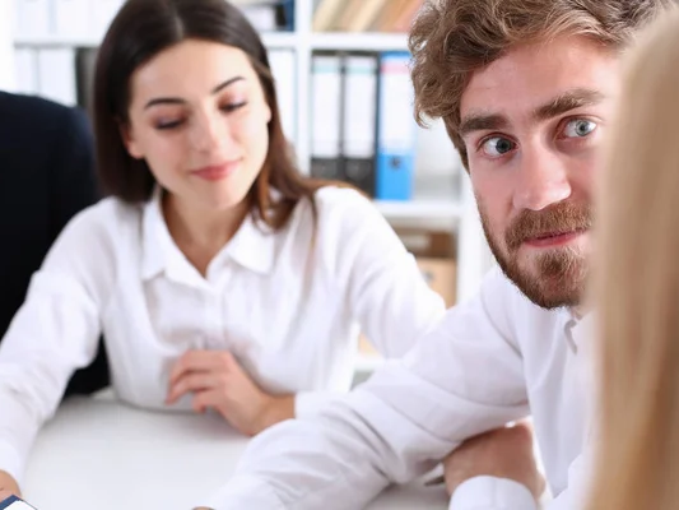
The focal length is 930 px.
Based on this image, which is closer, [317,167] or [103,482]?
[103,482]

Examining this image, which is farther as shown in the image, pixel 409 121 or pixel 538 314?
pixel 409 121

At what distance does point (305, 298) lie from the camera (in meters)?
1.51

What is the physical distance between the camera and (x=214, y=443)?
1271mm

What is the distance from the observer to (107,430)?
1317 mm

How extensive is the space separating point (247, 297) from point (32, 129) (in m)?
0.52

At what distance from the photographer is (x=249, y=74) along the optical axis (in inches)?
57.0

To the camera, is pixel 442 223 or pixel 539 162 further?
pixel 442 223

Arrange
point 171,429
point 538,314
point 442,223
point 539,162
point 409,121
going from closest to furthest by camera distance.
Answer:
1. point 539,162
2. point 538,314
3. point 171,429
4. point 409,121
5. point 442,223

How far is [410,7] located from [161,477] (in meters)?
1.69

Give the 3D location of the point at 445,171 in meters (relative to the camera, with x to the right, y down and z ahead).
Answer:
(0.33, -0.26, 2.88)

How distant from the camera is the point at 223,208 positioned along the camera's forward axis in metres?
1.46

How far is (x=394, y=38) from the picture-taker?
2.49 metres

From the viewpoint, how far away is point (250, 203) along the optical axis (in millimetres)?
1543

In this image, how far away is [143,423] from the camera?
1.35 m

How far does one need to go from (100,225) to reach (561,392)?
32.5 inches

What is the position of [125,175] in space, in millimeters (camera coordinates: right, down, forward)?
(-359, -133, 1561)

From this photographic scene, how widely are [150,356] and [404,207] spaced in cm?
125

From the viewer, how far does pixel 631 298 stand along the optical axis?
0.47m

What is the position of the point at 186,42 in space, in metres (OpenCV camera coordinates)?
(-0.23, -0.32, 1.40)

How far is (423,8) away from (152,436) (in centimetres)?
68

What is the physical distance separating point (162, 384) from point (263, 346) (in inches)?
6.7

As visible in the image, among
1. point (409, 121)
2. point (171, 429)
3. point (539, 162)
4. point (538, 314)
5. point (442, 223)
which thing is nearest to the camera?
point (539, 162)
